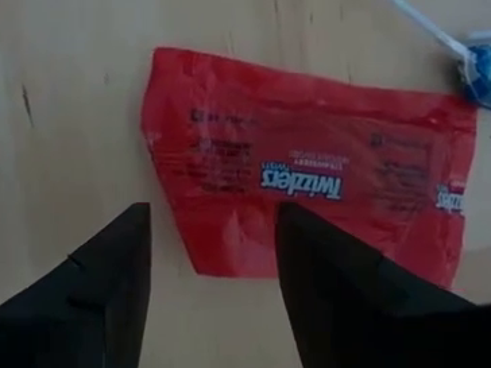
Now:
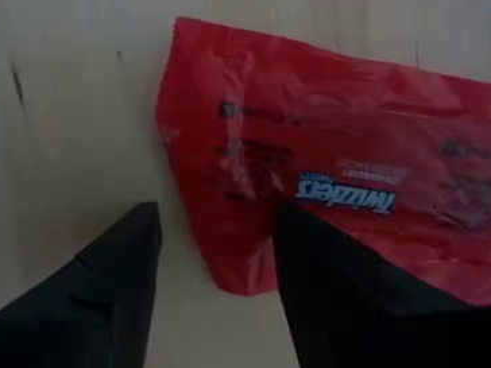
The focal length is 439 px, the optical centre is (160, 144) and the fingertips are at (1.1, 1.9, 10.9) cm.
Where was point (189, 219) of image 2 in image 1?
[171, 208]
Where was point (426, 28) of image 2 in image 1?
[355, 58]
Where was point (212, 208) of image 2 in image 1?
[190, 198]
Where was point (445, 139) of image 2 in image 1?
[370, 133]
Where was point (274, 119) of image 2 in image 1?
[235, 121]
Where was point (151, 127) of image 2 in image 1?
[136, 135]
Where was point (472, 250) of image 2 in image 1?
[415, 230]
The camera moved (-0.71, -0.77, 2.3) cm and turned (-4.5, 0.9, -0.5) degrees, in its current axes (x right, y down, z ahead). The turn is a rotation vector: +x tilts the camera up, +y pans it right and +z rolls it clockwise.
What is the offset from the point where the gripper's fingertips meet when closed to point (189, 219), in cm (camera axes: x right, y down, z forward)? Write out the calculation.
Same point in image 1: (171, 208)
Lens distortion: small
Corrected for the turn = (171, 208) rotated by (4.5, -0.9, 0.5) degrees = (164, 173)
Parallax in y = 173 - 219 = -46 px
Pixels from centre = 173 - 144 = 29 px
Depth = (focal length · move down - pixels from centre · move ahead) / parallax = (439 · (-0.77) - 29 · 2.3) / (-46) = (-338.03 - 66.7) / (-46) = -404.73 / (-46) = 8.8 cm
Right of the camera = (x - centre x) · depth / focal length = (189 - 160) · 8.8 / 439 = 0.6 cm
Down from the camera = (y - centre y) · depth / focal length = (219 - 144) · 8.8 / 439 = 1.5 cm
From the fingertips = (right, down, depth) - fingertips = (0.6, 1.5, 8.8) - (1.1, 1.9, 10.9) = (-0.5, -0.4, -2.1) cm
If I closed now, would that point be between the fingertips? maybe
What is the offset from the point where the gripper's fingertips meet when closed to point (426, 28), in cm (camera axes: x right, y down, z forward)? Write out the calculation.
Same point in image 1: (355, 58)
Lens distortion: small
Corrected for the turn = (355, 58) rotated by (4.5, -0.9, 0.5) degrees = (351, 24)
Parallax in x = 351 - 426 = -75 px
Pixels from centre = 351 - 160 = 191 px
Depth = (focal length · move right - pixels from centre · move ahead) / parallax = (439 · (-0.71) - 191 · 2.3) / (-75) = (-311.69 - 439.3) / (-75) = -750.99 / (-75) = 10.0 cm
Right of the camera = (x - centre x) · depth / focal length = (426 - 160) · 10.0 / 439 = 6.1 cm
Down from the camera = (y - centre y) · depth / focal length = (28 - 144) · 10.0 / 439 = -2.6 cm
From the fingertips = (right, down, depth) - fingertips = (6.1, -2.6, 10.0) - (1.1, 1.9, 10.9) = (5.0, -4.5, -0.9) cm
If I closed now, would that point be between the fingertips? no
